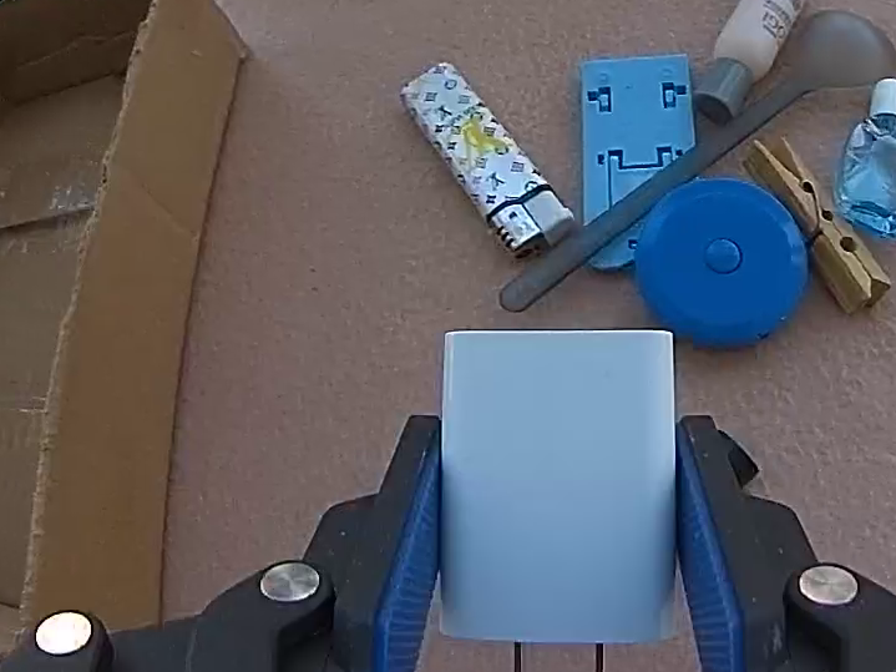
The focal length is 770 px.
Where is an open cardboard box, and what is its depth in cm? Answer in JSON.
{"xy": [142, 171], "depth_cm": 22.9}
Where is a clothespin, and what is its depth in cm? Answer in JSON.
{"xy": [815, 223], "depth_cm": 21.7}
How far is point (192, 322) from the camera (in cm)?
25.5
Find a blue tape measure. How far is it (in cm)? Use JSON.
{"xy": [722, 261], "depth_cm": 21.5}
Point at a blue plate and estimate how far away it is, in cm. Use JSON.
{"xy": [634, 152], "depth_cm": 24.7}
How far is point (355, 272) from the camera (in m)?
0.25
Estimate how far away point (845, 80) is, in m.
0.24
